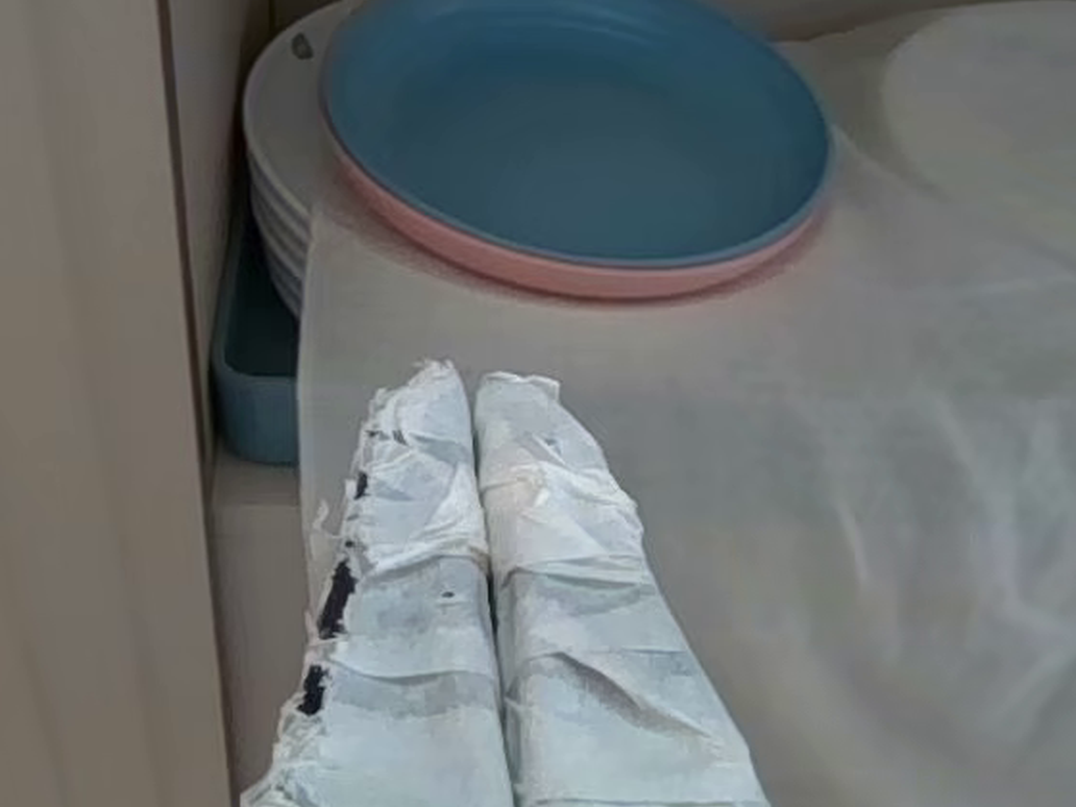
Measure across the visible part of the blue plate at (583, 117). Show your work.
True span ≈ 19.5 cm
Edges: (326, 68), (828, 164)
Span in pixels = sqrt((828 - 326)^2 + (164 - 68)^2) = 511 px
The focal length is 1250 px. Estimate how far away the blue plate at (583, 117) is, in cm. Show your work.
Distance = focal length * true span / span in pixels = 1250 * 19.5 / 511 = 47.7 cm
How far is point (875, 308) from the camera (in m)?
0.451
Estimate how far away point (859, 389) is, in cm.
43.3
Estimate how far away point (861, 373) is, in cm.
43.5
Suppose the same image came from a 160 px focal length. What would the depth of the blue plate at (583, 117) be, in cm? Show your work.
Distance = focal length * true span / span in pixels = 160 * 19.5 / 511 = 6.1 cm
